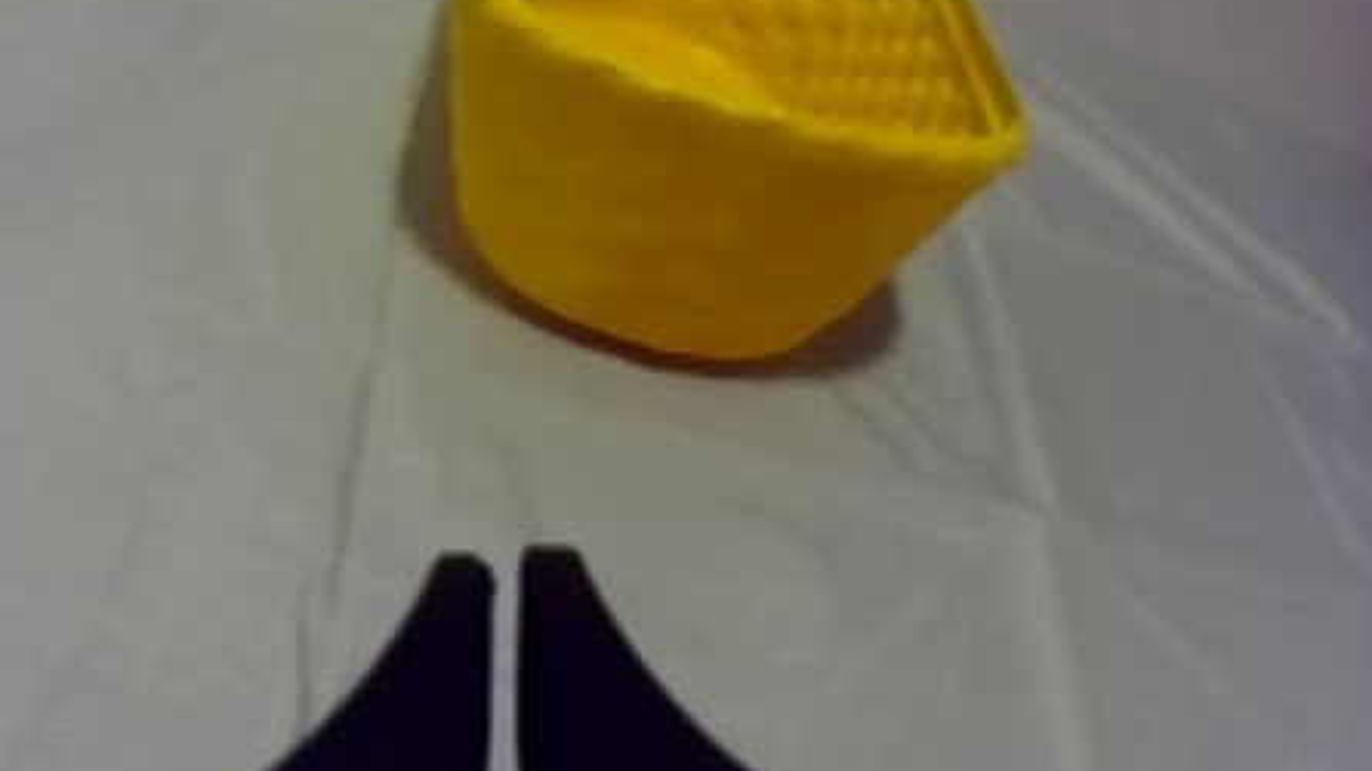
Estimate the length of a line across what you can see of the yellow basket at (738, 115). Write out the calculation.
Actual size ~ 16.0 cm
Edge pixels: (451, 13), (997, 169)
Apparent size = sqrt((997 - 451)**2 + (169 - 13)**2) = 568 px
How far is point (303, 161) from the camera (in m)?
0.40
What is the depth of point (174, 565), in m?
0.28
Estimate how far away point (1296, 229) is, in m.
0.60
